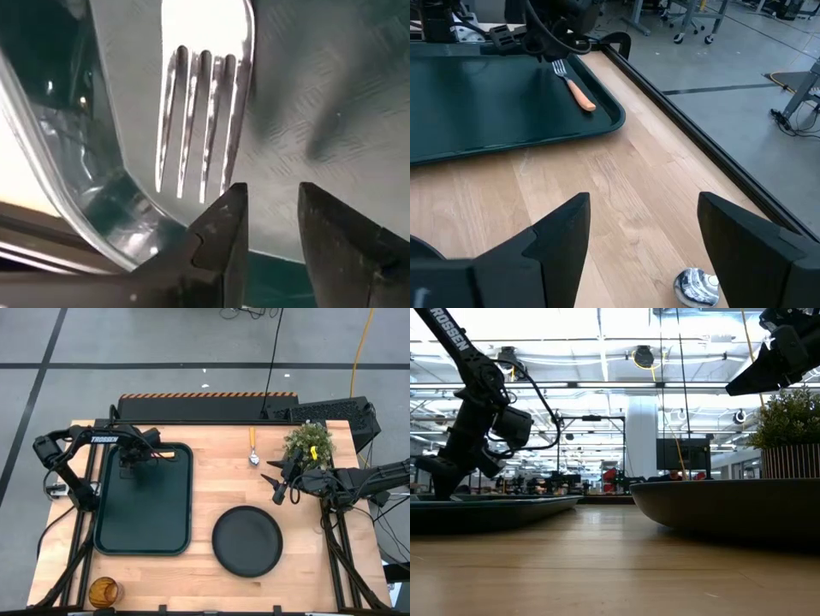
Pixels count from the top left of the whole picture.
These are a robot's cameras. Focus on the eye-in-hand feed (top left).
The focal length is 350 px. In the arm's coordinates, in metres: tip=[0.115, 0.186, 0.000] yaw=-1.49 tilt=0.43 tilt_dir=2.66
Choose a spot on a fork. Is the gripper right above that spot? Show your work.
Fork: pixel (206, 14)
Where the gripper would land: (289, 158)
Offset right in the picture ≈ -0.025 m
Offset up in the picture ≈ 0.050 m
Picture right, in the arm's axes = (cos(yaw), sin(yaw)) = (cos(-1.49), sin(-1.49)) = (0.081, -0.997)
Picture up, in the arm's axes = (-sin(yaw), cos(yaw)) = (0.997, 0.081)
Move = offset right × picture right + offset up × picture up = -0.025 × (0.081, -0.997) + 0.050 × (0.997, 0.081) = (0.048, 0.029) m
Target = tip + move = (0.115, 0.186) + (0.048, 0.029) = (0.163, 0.215) m
Length of the move = √(0.048² + 0.029²) = 0.056 m
Lined up (within 0.02 m)? 0.056 ≥ 0.02, so no
